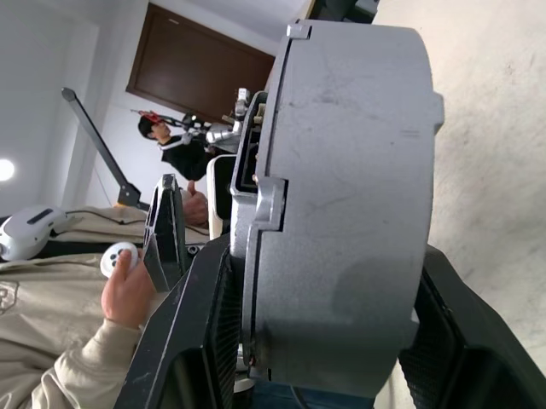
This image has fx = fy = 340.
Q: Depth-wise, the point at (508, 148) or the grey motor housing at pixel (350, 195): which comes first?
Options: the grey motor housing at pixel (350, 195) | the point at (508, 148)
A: the grey motor housing at pixel (350, 195)
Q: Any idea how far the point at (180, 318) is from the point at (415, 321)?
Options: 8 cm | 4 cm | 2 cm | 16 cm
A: 4 cm
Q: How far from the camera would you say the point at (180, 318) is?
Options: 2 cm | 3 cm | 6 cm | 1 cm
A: 6 cm
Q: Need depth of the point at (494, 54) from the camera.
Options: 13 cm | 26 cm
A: 26 cm
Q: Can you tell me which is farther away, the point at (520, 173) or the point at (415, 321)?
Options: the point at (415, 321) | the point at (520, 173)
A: the point at (520, 173)
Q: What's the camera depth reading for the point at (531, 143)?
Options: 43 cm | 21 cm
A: 21 cm
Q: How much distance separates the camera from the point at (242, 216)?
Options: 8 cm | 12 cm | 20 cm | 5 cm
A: 8 cm
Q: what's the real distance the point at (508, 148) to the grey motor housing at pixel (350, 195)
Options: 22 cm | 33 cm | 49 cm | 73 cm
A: 22 cm
